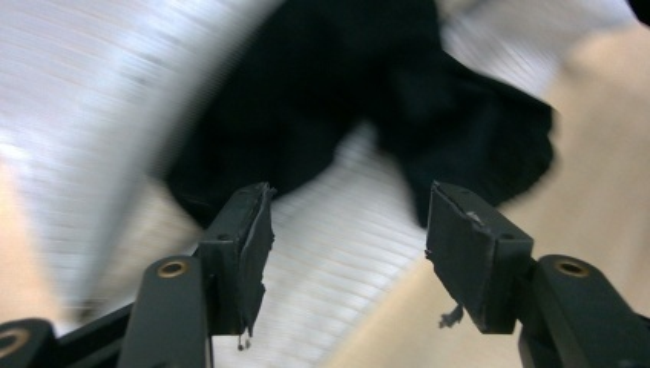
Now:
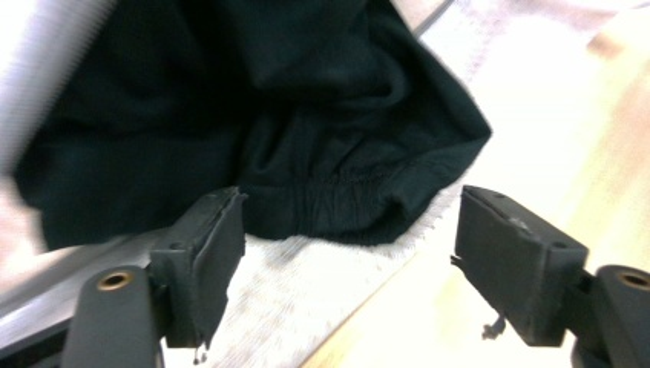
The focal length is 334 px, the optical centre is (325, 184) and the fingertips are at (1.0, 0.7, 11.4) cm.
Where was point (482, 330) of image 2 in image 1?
[439, 319]
